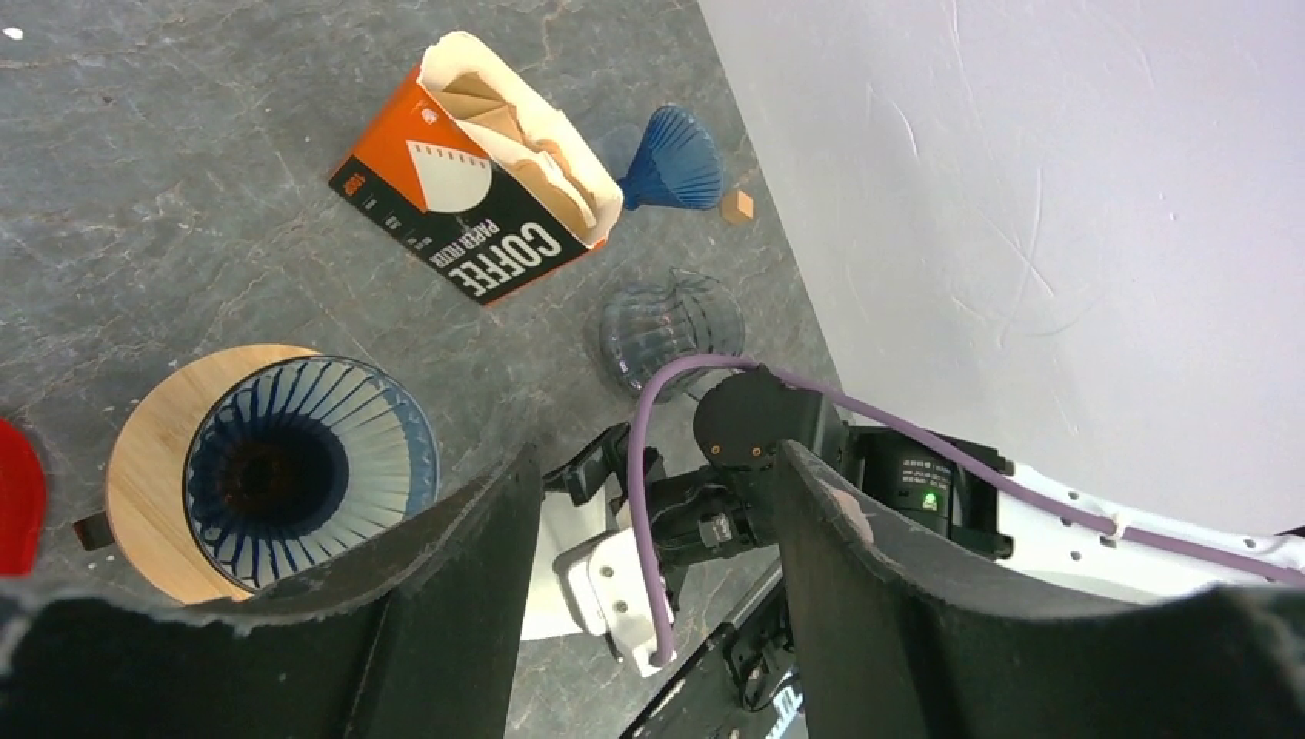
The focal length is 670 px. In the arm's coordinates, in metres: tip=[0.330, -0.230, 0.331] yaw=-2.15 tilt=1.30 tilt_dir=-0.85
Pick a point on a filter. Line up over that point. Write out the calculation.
Filter: at (310, 461)
Where the gripper would land: (326, 520)
Error right in the image ≈ -0.009 m
Error up in the image ≈ 0.028 m
Image right, in the arm's axes = (cos(yaw), sin(yaw)) = (cos(-2.15), sin(-2.15)) = (-0.547, -0.837)
Image up, in the arm's axes = (-sin(yaw), cos(yaw)) = (0.837, -0.547)
Move = error right × image right + error up × image up = -0.009 × (-0.547, -0.837) + 0.028 × (0.837, -0.547) = (0.028, -0.008) m
New position = tip + move = (0.330, -0.230) + (0.028, -0.008) = (0.358, -0.238) m
Length of the move = √(0.028² + (-0.008)²) = 0.029 m
Already lined up (within 0.02 m)? 0.029 ≥ 0.02, so no
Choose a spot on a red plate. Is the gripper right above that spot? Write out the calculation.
Red plate: at (20, 465)
Where the gripper would land: (326, 520)
Error right in the image ≈ -0.107 m
Error up in the image ≈ 0.022 m
Image right, in the arm's axes = (cos(yaw), sin(yaw)) = (cos(-2.15), sin(-2.15)) = (-0.547, -0.837)
Image up, in the arm's axes = (-sin(yaw), cos(yaw)) = (0.837, -0.547)
Move = error right × image right + error up × image up = -0.107 × (-0.547, -0.837) + 0.022 × (0.837, -0.547) = (0.077, 0.078) m
New position = tip + move = (0.330, -0.230) + (0.077, 0.078) = (0.407, -0.152) m
Length of the move = √(0.077² + 0.078²) = 0.110 m
Lined up (within 0.02 m)? 0.110 ≥ 0.02, so no
